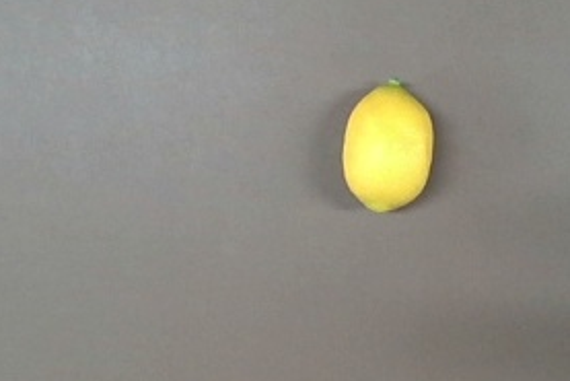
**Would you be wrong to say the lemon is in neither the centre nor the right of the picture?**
yes

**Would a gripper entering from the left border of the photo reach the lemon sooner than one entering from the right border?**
no

